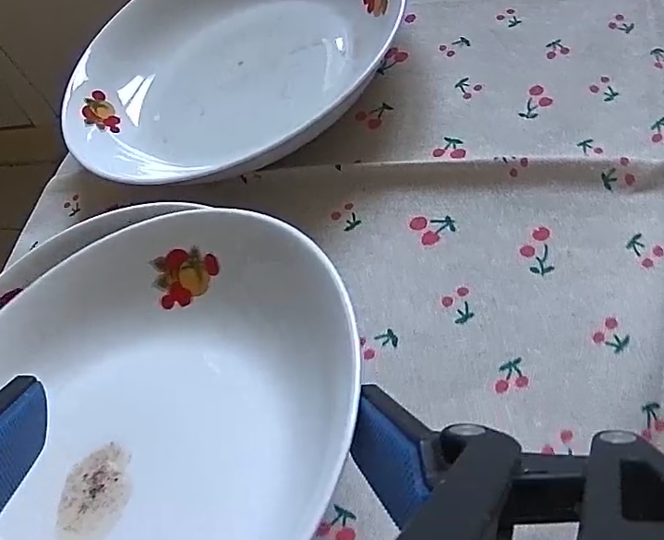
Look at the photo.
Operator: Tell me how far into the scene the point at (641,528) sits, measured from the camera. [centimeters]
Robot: About 7.1 centimeters.
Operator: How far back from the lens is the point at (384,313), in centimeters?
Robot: 23.7 centimeters.
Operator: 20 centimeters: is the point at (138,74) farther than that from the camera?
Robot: Yes.
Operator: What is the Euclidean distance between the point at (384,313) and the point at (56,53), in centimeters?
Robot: 96.2 centimeters or so.
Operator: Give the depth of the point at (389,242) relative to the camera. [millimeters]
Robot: Around 252 millimeters.
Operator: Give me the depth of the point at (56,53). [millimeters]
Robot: I'd estimate 1003 millimeters.
